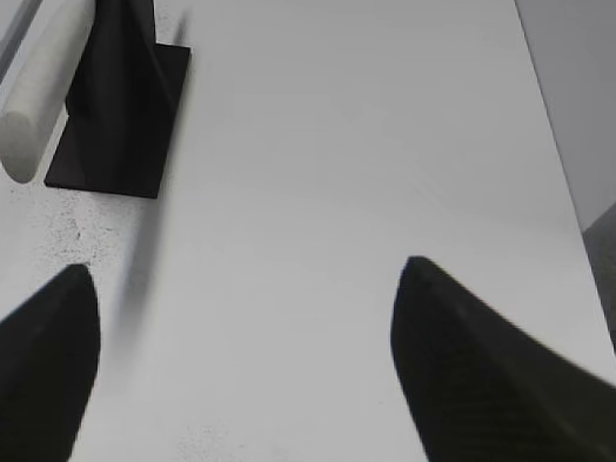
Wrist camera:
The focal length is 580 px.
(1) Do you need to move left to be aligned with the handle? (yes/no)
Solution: yes
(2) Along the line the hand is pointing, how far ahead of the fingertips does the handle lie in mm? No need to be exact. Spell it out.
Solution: one hundred sixty millimetres
